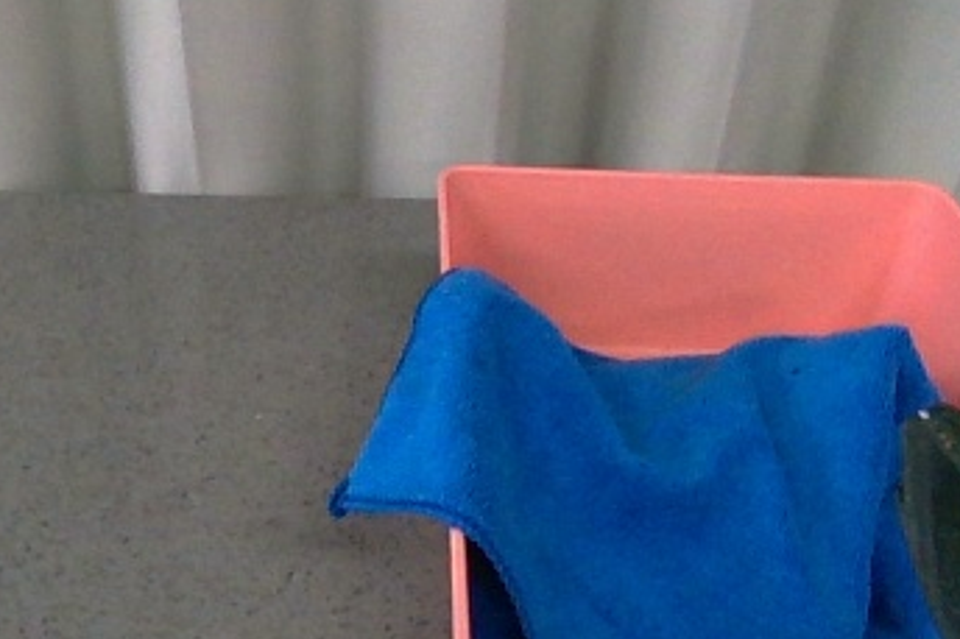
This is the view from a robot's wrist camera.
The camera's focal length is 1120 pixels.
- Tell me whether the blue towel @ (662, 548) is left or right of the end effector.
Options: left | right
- right
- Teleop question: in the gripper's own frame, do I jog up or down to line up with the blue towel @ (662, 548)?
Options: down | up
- down
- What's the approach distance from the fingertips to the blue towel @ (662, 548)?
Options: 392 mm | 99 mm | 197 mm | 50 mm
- 197 mm
